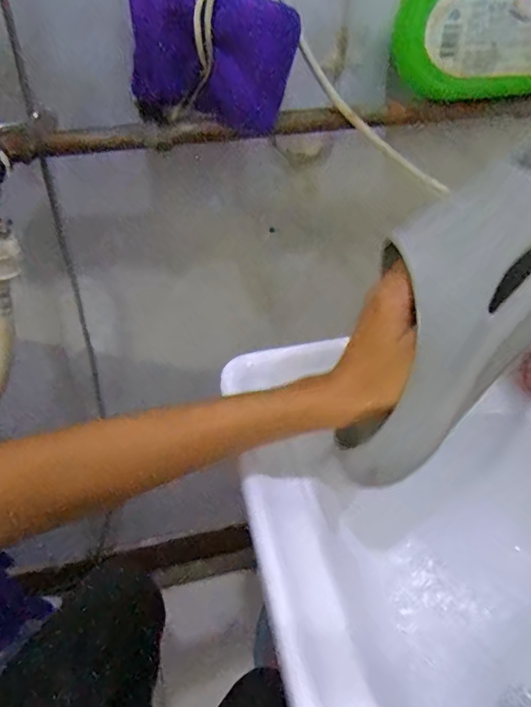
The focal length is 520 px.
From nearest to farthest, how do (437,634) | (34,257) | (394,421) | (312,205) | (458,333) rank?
1. (458,333)
2. (394,421)
3. (437,634)
4. (34,257)
5. (312,205)

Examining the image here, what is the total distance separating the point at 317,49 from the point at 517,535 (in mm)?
481

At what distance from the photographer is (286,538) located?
0.35 meters

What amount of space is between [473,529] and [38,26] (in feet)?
1.85

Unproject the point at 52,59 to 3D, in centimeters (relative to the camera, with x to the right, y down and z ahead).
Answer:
(-18.1, -25.0, 44.7)

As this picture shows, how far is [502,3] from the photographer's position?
1.453ft

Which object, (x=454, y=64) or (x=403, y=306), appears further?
(x=454, y=64)

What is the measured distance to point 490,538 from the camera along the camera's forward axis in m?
0.45

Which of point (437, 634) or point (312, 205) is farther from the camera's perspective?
point (312, 205)

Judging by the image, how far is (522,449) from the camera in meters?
0.46

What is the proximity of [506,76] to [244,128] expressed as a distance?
9.48 inches

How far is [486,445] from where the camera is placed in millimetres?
474

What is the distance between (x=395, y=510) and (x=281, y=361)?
0.601ft

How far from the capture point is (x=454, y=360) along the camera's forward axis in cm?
32.0

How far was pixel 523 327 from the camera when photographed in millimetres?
304

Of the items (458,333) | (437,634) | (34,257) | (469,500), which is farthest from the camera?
(34,257)

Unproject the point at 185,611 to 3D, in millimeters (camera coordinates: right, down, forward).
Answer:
(-158, 512, 1003)

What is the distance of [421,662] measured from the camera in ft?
1.34

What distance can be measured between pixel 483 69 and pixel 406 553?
442mm

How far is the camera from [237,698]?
0.59 metres

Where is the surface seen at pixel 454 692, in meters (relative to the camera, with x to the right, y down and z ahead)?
(0.148, 0.266, 0.397)

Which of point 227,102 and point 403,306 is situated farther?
point 227,102

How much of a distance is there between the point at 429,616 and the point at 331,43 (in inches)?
20.83
